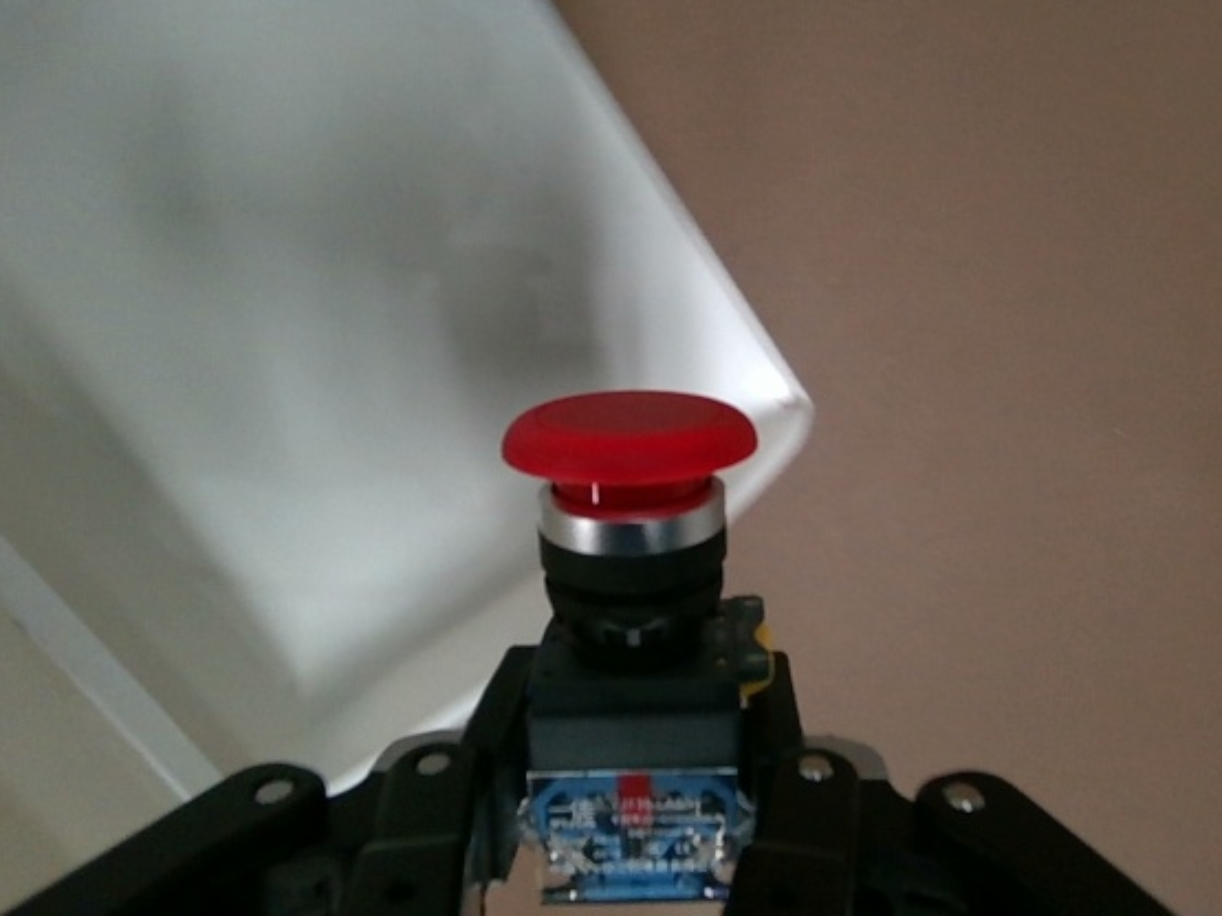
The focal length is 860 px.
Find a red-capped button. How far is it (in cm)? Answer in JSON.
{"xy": [617, 452], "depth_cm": 12.5}
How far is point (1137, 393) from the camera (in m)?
0.423
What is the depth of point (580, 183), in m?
0.251
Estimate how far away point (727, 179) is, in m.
0.393
